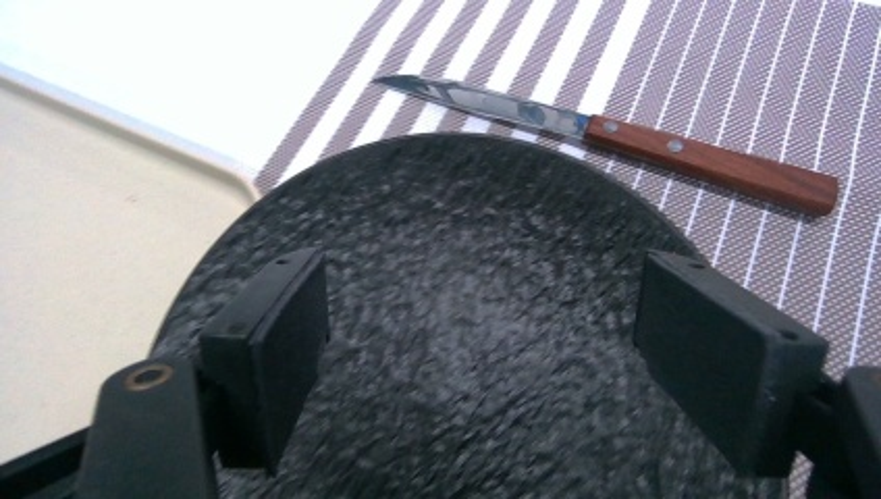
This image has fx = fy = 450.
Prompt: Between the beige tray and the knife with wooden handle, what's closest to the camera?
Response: the knife with wooden handle

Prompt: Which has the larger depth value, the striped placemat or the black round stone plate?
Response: the striped placemat

